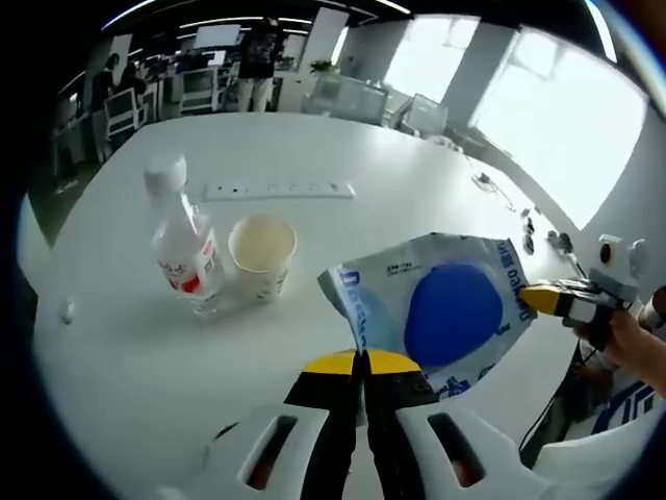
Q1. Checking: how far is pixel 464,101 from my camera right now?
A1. 1.945m.

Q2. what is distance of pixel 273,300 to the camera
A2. 0.244m.

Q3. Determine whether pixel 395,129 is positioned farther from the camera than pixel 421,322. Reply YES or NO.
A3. YES.

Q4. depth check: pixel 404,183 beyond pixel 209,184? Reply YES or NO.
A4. YES.

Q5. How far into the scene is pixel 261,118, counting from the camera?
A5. 0.633m.

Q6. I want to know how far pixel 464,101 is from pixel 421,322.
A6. 2.935m.

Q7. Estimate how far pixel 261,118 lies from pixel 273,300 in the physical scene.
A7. 0.718m.

